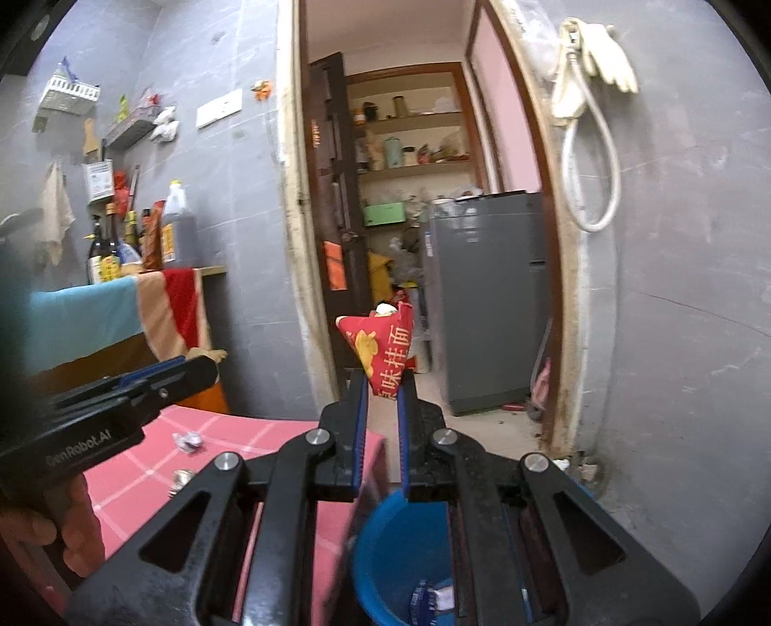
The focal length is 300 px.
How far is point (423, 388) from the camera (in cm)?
146.8
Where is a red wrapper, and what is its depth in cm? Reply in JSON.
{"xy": [378, 340], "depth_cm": 11.5}
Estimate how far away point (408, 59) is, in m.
1.599
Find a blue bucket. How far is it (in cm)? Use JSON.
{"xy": [403, 546], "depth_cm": 29.7}
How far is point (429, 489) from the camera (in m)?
0.064
